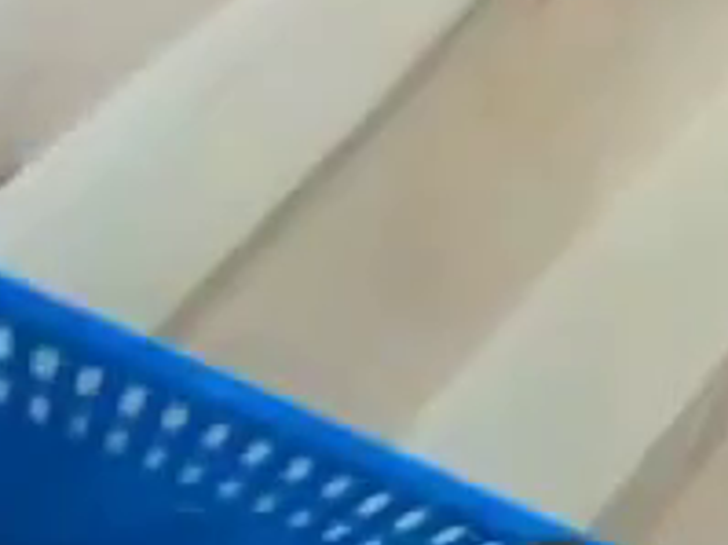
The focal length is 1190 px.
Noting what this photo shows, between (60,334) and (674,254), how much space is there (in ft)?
0.495

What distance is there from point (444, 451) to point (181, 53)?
10.3 cm

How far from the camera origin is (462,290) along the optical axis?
27.4cm

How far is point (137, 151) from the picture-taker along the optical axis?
27.0cm

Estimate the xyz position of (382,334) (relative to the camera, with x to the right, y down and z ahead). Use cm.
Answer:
(0.5, 1.4, 26.8)

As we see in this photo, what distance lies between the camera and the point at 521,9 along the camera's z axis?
0.295 metres

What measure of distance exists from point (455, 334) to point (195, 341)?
0.056 m

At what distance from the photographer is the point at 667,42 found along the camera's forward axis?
0.993ft

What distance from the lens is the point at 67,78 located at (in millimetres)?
271

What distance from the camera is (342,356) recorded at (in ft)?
0.870

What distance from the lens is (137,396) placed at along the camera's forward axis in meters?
0.209

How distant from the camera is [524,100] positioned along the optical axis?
289 millimetres

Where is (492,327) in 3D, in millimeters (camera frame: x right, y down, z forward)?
(30, 13, 272)

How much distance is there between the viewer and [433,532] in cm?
21.1

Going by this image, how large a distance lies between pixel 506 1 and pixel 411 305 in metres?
0.081

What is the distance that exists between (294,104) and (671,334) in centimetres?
10.2

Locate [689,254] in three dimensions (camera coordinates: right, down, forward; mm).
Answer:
(80, -5, 287)

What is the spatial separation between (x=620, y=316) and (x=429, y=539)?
0.294ft
